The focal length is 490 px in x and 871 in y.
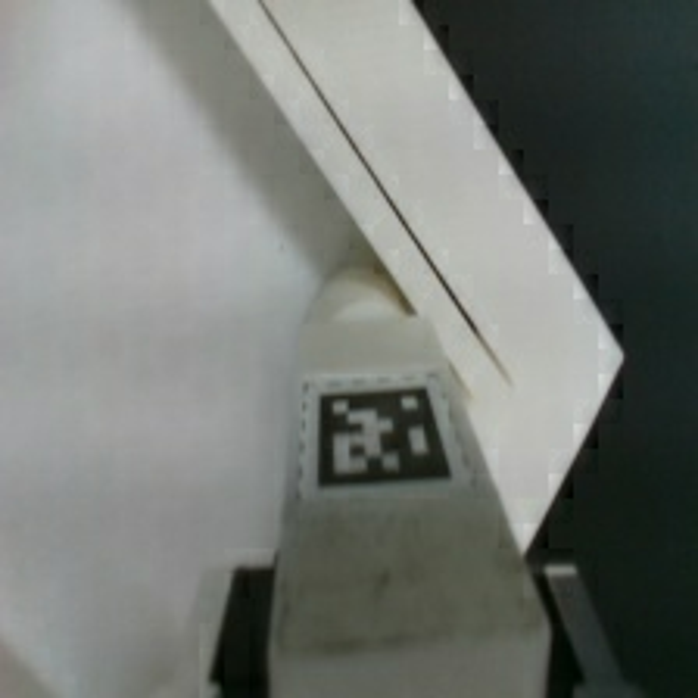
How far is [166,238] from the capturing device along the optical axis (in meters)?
0.137

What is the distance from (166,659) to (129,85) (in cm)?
9.8

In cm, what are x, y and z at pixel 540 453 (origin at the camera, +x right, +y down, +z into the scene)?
(4.7, 1.6, 12.5)

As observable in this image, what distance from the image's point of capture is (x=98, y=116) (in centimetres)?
13.1

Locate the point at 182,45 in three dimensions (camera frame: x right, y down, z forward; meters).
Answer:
(-0.045, -0.044, 0.129)

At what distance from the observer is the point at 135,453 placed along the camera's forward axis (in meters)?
0.146

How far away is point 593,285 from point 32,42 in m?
0.160

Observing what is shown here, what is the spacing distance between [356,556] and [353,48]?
6.7 centimetres

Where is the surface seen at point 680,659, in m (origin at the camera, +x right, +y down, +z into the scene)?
(0.115, 0.062, 0.172)

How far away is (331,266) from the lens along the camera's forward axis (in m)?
0.141

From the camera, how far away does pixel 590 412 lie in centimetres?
12.5

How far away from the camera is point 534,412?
0.406 feet

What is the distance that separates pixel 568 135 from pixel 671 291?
0.044 metres

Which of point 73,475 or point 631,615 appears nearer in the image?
point 73,475

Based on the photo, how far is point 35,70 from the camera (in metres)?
0.128

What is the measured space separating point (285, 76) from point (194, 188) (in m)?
0.041

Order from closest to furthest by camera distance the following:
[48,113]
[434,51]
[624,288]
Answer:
[434,51] → [48,113] → [624,288]

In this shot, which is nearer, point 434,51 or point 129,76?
point 434,51

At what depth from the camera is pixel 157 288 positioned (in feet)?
0.455

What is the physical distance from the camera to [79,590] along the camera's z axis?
151mm

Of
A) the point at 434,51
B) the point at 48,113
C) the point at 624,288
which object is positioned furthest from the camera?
the point at 624,288

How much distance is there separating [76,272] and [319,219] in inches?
2.66

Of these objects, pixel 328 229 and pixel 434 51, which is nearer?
pixel 434 51
